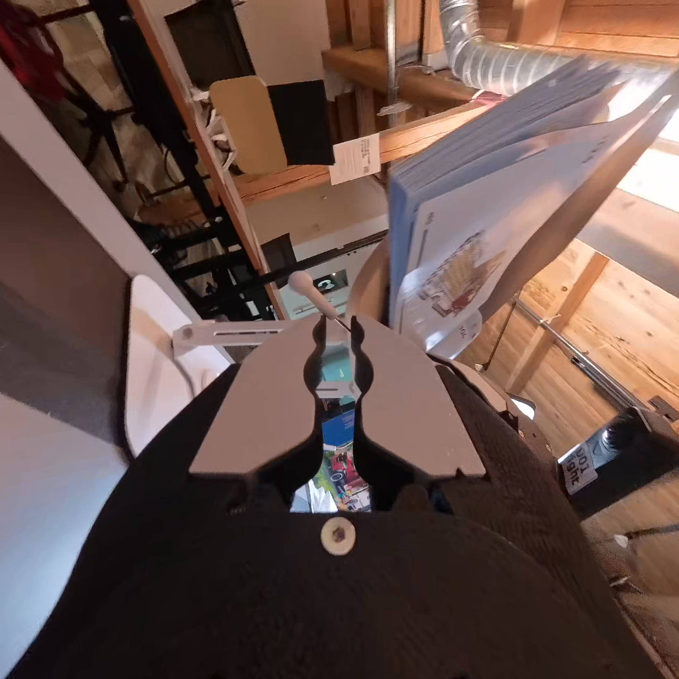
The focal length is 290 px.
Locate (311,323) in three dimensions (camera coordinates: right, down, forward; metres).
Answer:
(-0.011, -0.006, 0.116)

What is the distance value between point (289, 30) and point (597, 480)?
6776 millimetres

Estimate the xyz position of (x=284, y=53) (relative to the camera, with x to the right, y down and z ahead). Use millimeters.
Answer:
(-924, -4755, 4780)

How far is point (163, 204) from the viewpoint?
2.033m

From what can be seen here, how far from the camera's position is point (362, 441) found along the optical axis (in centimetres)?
7.2

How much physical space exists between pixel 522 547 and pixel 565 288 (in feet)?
10.962

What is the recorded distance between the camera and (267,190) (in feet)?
7.495

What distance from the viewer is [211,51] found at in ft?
4.971

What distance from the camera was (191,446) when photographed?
0.226 feet

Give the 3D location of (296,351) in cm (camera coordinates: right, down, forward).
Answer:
(-1.5, 0.4, 10.1)

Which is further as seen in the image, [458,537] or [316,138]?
[316,138]

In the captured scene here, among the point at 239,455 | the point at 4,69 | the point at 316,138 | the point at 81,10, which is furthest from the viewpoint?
the point at 81,10

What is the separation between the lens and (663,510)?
2.843 meters

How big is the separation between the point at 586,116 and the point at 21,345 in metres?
0.260

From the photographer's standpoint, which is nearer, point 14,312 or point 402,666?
point 402,666

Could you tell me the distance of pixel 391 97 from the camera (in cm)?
355.3

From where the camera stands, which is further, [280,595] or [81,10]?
[81,10]

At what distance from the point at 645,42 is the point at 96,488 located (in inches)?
128.48

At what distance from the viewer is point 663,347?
2.338 metres

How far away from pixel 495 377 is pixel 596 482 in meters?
5.008

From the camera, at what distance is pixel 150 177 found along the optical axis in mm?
2610

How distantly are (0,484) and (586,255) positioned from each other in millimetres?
3186

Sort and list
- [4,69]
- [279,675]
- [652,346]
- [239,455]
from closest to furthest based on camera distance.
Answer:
[279,675] → [239,455] → [4,69] → [652,346]
